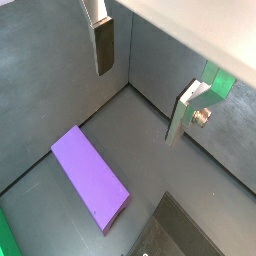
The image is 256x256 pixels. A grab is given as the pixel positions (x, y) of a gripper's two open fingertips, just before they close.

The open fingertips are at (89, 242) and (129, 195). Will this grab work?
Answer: No

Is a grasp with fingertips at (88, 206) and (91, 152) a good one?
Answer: No

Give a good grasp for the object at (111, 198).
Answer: [[71, 198], [106, 159]]

